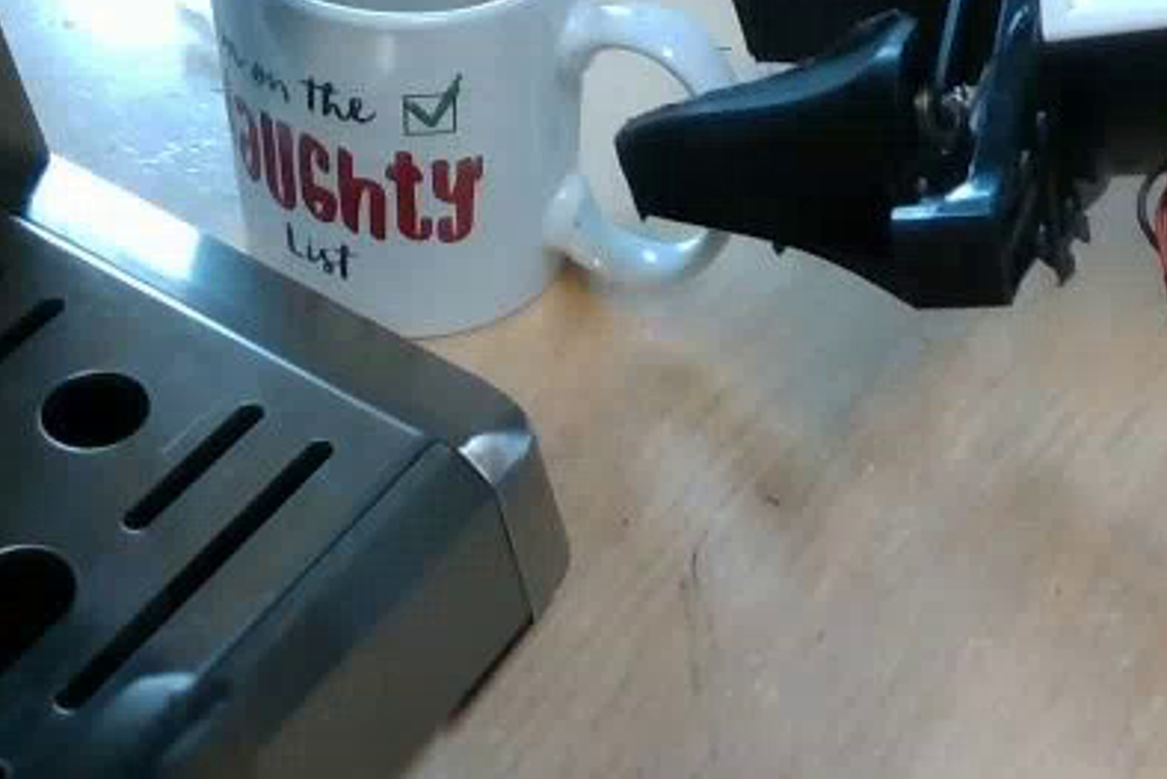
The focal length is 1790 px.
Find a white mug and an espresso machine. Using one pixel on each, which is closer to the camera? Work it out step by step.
White mug: pixel (392, 75), depth ≈ 36.4 cm
Espresso machine: pixel (84, 519), depth ≈ 31.1 cm
Depths: 31.1 < 36.4
Closer to the camera: espresso machine
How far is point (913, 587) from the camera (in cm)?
39.4
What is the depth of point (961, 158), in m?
0.336
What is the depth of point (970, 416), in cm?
43.2
